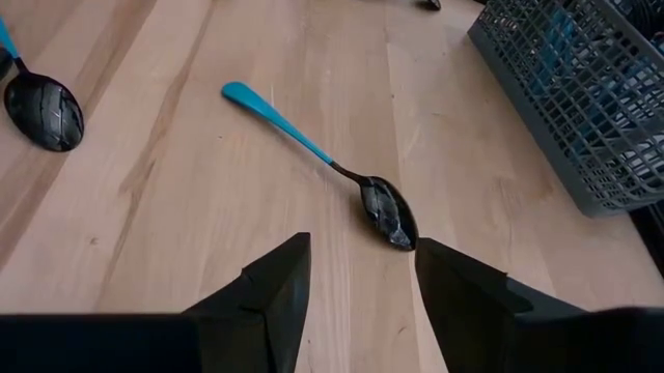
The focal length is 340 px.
(1) Can you see if the spoon at (327, 161) is left of the fingertips? Yes or no?
Solution: Yes
(2) How far should I advance the hand so its fingertips are level with the spoon at (327, 161)? Reply in plain English.
Solution: 0.152 m ahead.
